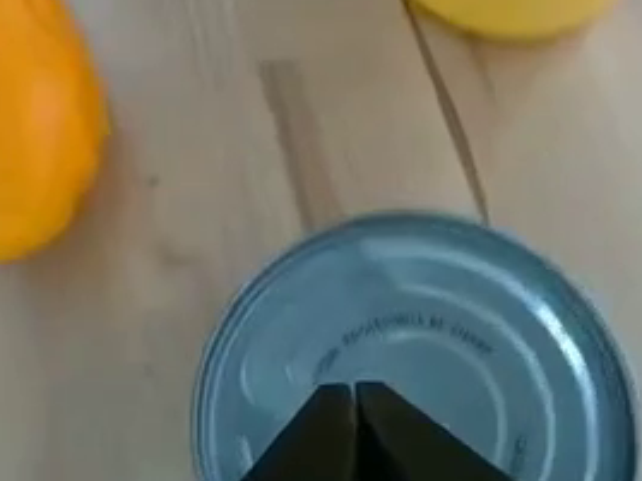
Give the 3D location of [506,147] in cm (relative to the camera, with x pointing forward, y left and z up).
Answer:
(20.6, -4.7, 2.4)

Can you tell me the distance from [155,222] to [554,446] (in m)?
0.108

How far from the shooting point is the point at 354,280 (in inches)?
6.21

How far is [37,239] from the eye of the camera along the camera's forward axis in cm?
16.8

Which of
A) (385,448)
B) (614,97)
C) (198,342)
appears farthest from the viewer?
(614,97)

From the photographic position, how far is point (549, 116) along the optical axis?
20.9 cm

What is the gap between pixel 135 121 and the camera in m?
0.206

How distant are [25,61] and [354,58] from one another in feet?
0.286

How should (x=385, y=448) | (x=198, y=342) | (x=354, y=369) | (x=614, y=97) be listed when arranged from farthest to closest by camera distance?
(x=614, y=97) → (x=198, y=342) → (x=354, y=369) → (x=385, y=448)

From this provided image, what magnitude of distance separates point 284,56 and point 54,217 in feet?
0.261

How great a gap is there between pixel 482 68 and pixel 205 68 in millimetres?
74

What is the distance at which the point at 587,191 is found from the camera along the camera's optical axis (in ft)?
0.662

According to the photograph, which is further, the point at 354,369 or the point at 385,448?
the point at 354,369

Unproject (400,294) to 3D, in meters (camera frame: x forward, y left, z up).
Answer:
(0.157, -0.016, -0.011)

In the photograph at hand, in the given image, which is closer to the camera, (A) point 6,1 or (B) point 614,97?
(A) point 6,1

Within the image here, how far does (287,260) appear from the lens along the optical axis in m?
0.160

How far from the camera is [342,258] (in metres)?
0.160

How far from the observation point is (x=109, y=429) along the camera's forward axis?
178 millimetres

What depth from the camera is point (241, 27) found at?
217 millimetres

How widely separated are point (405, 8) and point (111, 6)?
3.18 inches

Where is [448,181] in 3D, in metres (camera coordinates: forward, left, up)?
(0.202, -0.032, 0.015)

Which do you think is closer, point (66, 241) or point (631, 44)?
point (66, 241)
